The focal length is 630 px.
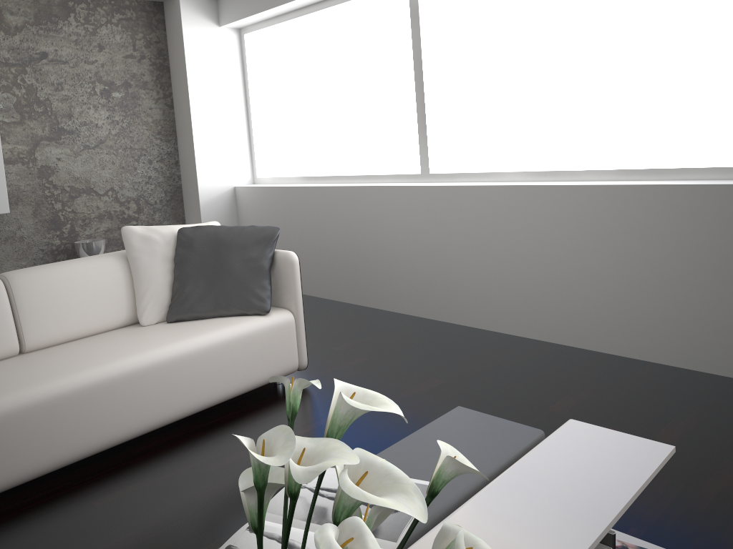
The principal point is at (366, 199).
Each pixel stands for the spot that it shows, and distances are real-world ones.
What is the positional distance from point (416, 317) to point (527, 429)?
93.0 inches

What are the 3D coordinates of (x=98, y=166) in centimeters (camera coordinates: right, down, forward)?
(-214, -26, 504)

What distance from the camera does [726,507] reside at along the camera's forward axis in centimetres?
188

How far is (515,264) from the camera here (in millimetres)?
3567

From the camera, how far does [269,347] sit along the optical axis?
298 cm

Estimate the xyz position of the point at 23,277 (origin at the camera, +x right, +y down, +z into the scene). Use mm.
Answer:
(-1535, 353, 2824)

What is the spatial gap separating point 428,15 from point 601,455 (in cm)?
319

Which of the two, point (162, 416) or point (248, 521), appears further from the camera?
point (162, 416)

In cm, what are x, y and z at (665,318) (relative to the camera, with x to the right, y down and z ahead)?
(142, 57, 300)

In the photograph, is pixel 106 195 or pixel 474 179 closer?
pixel 474 179

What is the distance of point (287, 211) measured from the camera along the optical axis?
5068mm

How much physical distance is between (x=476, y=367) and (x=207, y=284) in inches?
55.1

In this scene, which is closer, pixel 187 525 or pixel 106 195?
pixel 187 525

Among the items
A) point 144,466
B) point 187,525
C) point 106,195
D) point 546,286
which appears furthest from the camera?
point 106,195

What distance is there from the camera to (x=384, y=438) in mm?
2487

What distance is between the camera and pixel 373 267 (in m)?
4.42

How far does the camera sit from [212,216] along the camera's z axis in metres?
5.44

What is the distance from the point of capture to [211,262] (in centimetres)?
313

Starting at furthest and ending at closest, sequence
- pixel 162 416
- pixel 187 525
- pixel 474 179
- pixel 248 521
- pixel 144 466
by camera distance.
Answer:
1. pixel 474 179
2. pixel 162 416
3. pixel 144 466
4. pixel 187 525
5. pixel 248 521

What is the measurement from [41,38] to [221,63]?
1.40 m

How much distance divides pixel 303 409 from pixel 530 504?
154 cm

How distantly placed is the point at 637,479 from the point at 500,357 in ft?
5.85

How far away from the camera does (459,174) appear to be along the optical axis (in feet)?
13.2
